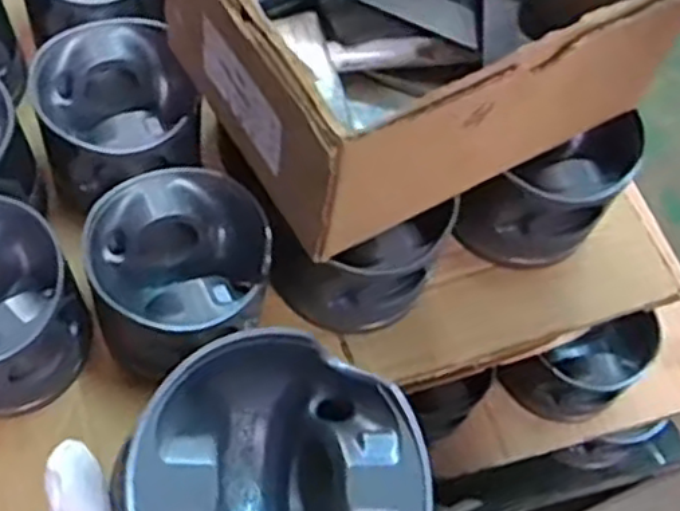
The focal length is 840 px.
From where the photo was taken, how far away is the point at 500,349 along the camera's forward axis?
0.474 meters

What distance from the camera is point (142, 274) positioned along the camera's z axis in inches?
16.63

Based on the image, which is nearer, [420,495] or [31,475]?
[420,495]

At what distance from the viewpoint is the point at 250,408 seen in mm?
278

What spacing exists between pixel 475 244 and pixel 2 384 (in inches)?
10.56

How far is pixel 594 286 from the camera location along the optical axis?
494 millimetres

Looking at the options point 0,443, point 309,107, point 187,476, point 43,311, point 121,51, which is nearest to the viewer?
point 187,476

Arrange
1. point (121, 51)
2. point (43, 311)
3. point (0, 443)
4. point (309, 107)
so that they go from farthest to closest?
point (121, 51) → point (0, 443) → point (43, 311) → point (309, 107)

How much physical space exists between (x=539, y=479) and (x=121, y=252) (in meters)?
0.407

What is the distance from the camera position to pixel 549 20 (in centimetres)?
47.3

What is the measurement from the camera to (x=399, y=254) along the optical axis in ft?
1.348

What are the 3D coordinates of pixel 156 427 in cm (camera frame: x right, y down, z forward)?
(-5.1, 4.8, 22.8)

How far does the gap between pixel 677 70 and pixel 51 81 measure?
167.6 centimetres

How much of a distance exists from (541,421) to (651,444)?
0.115 metres

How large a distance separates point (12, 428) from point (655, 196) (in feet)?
5.044

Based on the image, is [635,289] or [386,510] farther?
[635,289]

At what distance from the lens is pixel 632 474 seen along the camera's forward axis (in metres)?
0.705

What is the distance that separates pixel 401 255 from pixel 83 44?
0.208m

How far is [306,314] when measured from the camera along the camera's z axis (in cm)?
45.6

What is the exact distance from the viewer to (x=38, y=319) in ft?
1.205

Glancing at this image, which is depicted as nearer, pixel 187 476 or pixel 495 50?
pixel 187 476

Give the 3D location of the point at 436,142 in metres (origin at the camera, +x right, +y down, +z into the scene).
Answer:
(0.042, -0.050, 0.383)

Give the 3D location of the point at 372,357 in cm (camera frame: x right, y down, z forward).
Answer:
(1.7, 5.5, 45.3)
